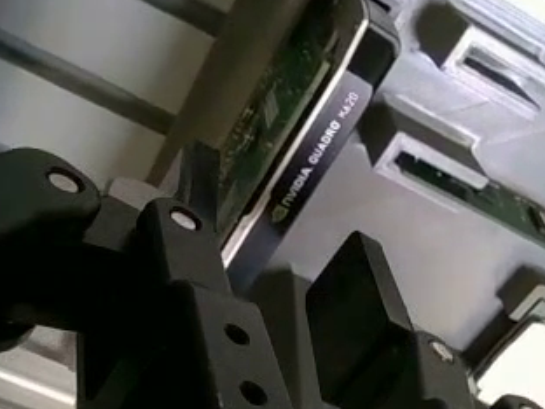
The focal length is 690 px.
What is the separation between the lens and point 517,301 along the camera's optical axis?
0.864 ft

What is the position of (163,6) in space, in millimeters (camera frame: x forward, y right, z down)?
(223, -35, -63)

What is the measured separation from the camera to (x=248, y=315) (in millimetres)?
94

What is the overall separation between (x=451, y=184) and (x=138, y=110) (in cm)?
10.8

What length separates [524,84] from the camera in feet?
0.73

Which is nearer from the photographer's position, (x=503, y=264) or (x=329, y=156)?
(x=329, y=156)

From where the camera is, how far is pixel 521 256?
0.863 feet

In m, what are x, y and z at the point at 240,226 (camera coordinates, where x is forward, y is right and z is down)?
(0.170, -0.008, 0.006)

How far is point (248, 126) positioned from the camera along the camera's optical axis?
7.53 inches

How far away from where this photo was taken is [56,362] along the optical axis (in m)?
0.29

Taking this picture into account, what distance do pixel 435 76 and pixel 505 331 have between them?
0.11 metres

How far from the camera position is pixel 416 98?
0.23 meters

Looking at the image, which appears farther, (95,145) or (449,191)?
(95,145)

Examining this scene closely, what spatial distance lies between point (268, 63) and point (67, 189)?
0.10 meters

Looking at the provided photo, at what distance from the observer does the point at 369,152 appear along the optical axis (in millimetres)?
228

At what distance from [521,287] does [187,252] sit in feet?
0.63

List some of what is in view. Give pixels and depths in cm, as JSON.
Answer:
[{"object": "gpu", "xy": [303, 123], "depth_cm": 15.9}]

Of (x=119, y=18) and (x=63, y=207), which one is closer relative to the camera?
(x=63, y=207)
